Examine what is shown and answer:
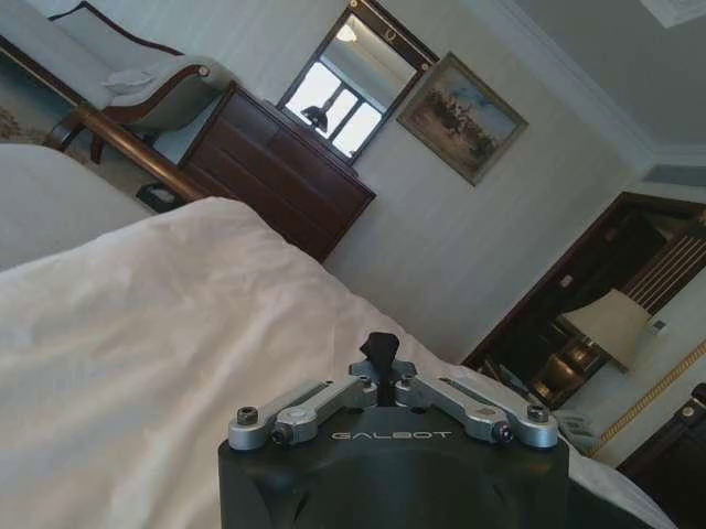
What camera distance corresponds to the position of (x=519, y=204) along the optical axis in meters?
3.385

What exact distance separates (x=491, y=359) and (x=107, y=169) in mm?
3068

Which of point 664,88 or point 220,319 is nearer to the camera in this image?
point 220,319

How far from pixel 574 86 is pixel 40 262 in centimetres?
354.3

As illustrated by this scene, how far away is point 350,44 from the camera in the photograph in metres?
3.001

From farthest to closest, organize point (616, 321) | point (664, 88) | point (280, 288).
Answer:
point (664, 88) > point (616, 321) > point (280, 288)

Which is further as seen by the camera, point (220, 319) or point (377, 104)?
point (377, 104)

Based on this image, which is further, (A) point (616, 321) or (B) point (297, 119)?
(B) point (297, 119)

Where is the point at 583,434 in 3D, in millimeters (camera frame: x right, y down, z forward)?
(1077, 776, 2055)

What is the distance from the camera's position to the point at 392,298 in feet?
11.683

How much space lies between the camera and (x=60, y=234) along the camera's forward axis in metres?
0.955

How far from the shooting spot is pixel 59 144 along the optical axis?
1.328 meters

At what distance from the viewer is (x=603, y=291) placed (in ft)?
10.449

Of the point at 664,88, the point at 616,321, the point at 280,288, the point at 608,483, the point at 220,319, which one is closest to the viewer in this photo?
the point at 220,319

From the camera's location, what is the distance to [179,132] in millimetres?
2926

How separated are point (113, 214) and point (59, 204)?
15.1 cm

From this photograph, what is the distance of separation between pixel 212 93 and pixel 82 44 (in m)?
0.953

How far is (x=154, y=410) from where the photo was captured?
49.1 cm

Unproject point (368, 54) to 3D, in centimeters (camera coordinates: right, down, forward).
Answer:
(9.4, -151.2, 302.4)

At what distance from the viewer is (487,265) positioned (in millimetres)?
3515

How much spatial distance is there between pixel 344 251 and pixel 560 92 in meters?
1.980

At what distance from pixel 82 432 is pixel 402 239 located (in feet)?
10.205

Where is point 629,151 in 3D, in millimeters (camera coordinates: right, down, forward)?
(2091, -916, 3308)
